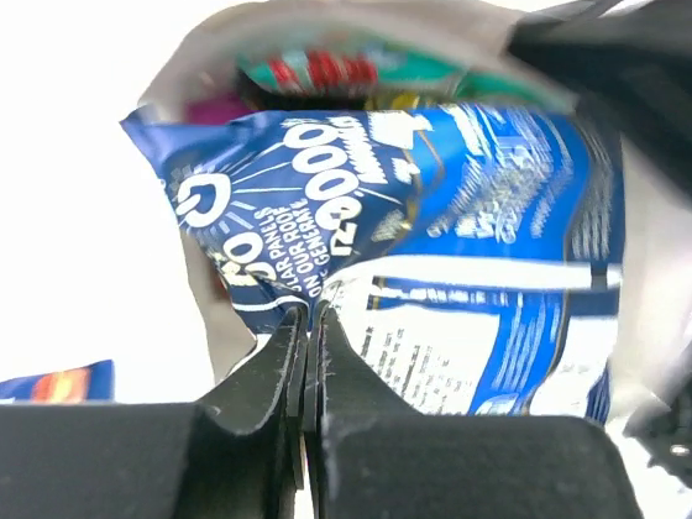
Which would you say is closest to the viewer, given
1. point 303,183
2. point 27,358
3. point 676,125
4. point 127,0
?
point 676,125

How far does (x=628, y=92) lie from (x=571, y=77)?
17mm

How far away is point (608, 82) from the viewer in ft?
0.460

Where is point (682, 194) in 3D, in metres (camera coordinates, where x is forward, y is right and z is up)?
(0.153, 0.107, 0.021)

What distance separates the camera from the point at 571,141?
18.7 cm

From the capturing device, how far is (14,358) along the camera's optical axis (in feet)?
1.164

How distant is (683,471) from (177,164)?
469mm

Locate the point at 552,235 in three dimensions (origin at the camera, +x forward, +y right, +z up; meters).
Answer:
(0.182, 0.078, 0.009)

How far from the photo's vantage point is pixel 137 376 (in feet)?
1.199

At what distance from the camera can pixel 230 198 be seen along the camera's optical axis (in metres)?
0.168

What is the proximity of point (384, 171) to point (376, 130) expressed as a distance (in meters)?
0.018

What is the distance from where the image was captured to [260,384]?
3.52 inches

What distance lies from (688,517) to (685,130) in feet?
1.345

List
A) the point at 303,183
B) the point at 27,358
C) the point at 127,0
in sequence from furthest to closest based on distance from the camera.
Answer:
the point at 127,0 > the point at 27,358 > the point at 303,183

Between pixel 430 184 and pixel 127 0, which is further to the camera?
pixel 127 0

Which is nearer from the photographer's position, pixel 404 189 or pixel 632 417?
pixel 404 189

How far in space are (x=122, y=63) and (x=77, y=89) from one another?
0.149 feet

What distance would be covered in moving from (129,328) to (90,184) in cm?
12.5

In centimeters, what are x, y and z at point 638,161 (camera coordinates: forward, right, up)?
(15.6, 9.5, 3.2)

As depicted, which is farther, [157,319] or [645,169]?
[157,319]

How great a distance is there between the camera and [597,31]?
13.1 cm

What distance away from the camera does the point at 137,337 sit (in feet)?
1.220

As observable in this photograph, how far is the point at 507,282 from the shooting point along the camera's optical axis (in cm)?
17.6
